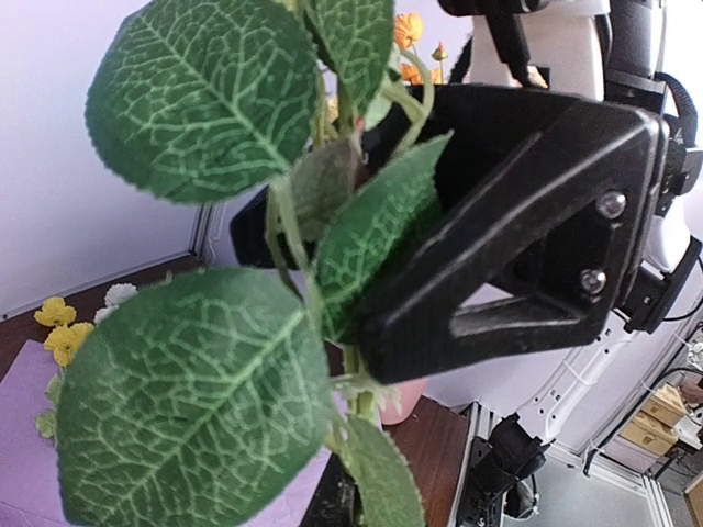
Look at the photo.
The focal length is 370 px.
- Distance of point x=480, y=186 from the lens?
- Close to 0.064 m.
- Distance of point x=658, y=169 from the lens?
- Close to 0.076 m.
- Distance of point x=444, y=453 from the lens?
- Close to 0.546 m.
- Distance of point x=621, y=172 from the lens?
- Close to 0.062 m.
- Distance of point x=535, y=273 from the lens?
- Close to 0.093 m.
